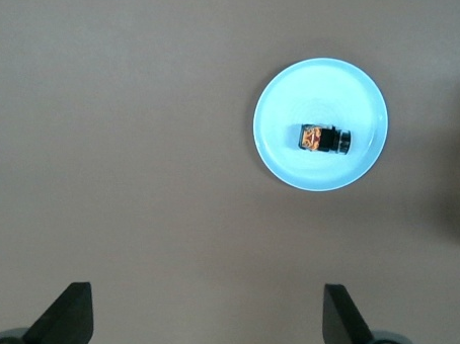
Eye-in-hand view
Relative to where the jaws point in the wrist view, the switch seen at x=325, y=139 is 54 mm up.
The lateral offset of the switch seen at x=325, y=139 from the gripper fingertips is 137 mm to the right.
Counting only the direction the gripper points, the switch seen at x=325, y=139 is ahead of the jaw tips by 377 mm.
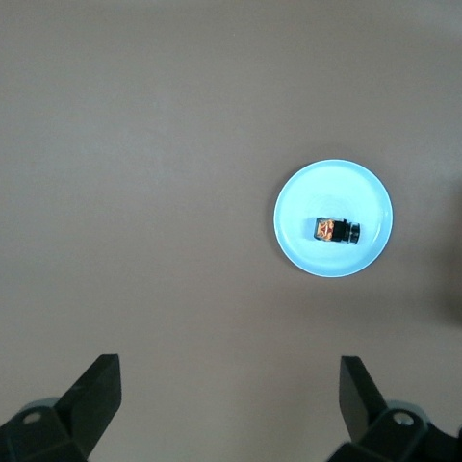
Relative to where the jaws point in the wrist view, the orange switch seen at x=333, y=230 is 33 mm up.
The lateral offset of the orange switch seen at x=333, y=230 from the gripper fingertips is 133 mm to the right.
Counting only the direction the gripper points, the orange switch seen at x=333, y=230 is ahead of the jaw tips by 415 mm.
